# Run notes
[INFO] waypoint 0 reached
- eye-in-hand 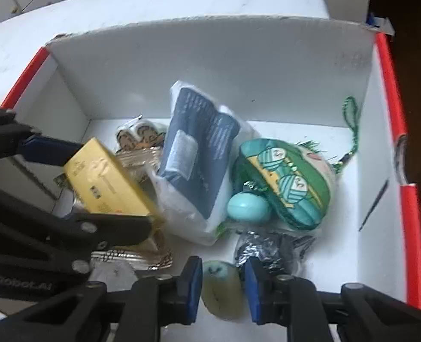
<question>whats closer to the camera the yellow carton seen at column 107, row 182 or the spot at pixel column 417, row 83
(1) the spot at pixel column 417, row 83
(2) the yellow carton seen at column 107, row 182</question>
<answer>(2)</answer>
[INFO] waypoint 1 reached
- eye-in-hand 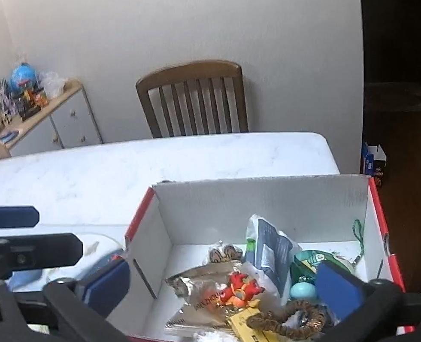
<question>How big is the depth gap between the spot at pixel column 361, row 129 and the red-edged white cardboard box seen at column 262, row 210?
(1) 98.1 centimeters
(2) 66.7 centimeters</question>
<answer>(1)</answer>
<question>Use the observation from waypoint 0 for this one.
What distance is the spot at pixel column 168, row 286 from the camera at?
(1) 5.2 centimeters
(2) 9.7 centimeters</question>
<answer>(2)</answer>
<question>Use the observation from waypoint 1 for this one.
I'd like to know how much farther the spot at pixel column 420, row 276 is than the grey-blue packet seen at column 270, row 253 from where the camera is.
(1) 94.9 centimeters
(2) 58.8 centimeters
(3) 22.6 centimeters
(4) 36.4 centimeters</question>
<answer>(3)</answer>
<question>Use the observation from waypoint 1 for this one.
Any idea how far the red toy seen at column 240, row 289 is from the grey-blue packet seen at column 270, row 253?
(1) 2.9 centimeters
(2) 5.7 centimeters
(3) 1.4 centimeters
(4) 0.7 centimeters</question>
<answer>(2)</answer>
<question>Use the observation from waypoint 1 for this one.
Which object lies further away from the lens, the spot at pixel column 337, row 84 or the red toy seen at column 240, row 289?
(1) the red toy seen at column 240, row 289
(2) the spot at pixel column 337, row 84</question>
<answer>(2)</answer>
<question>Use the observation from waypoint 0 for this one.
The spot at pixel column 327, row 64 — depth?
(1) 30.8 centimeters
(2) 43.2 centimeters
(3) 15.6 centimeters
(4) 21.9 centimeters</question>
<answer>(4)</answer>
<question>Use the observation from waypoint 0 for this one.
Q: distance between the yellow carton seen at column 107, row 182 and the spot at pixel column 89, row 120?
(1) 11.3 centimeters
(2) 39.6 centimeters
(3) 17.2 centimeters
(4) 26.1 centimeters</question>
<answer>(3)</answer>
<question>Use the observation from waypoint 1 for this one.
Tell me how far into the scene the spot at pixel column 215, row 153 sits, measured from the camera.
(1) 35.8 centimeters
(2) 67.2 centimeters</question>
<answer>(2)</answer>
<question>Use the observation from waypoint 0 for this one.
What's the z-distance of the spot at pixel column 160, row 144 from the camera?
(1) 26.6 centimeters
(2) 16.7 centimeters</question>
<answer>(1)</answer>
